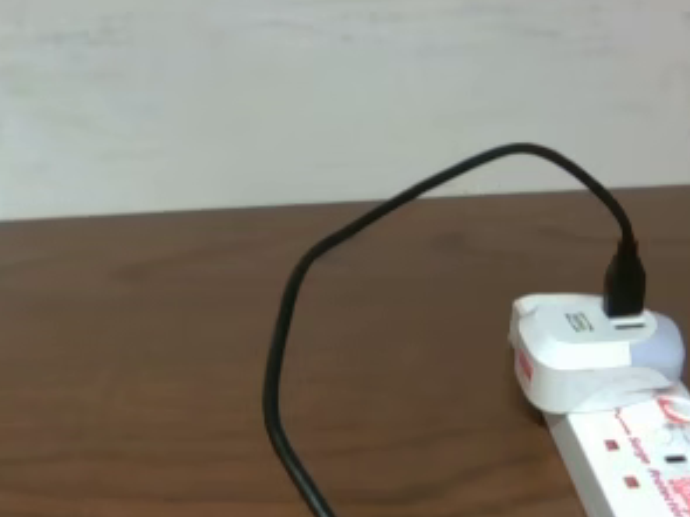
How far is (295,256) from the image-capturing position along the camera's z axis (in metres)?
0.537

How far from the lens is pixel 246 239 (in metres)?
0.566

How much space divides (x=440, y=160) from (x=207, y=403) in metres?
0.313

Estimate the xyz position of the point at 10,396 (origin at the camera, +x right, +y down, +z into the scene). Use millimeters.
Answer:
(-185, 76, 405)

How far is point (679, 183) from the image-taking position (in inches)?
24.94

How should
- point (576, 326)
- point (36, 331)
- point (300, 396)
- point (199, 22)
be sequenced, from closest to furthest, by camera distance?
point (576, 326) < point (300, 396) < point (36, 331) < point (199, 22)

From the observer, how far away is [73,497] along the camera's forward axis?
13.13 inches

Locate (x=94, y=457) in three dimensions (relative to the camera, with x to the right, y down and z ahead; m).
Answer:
(-0.122, 0.097, 0.358)

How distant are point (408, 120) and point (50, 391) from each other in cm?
34.0

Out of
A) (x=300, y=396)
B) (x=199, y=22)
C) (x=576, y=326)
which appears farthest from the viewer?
(x=199, y=22)

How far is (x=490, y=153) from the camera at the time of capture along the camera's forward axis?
606 millimetres

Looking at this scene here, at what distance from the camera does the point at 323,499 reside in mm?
298

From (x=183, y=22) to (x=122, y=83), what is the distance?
6.6cm

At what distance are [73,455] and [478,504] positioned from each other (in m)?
0.195

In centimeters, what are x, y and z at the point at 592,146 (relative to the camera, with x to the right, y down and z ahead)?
(19.6, -8.8, 61.9)

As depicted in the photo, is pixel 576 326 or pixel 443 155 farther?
pixel 443 155

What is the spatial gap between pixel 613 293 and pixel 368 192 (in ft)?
1.019

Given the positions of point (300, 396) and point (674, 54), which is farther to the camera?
point (674, 54)

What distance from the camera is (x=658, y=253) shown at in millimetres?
511

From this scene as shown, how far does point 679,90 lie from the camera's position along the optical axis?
0.602 metres

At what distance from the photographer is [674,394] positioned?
0.343 meters

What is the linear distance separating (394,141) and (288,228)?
11.1cm

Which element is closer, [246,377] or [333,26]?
[246,377]
